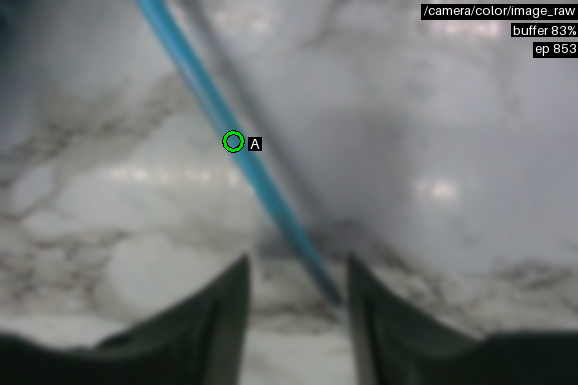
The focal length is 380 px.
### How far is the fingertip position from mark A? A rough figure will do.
about 2 in

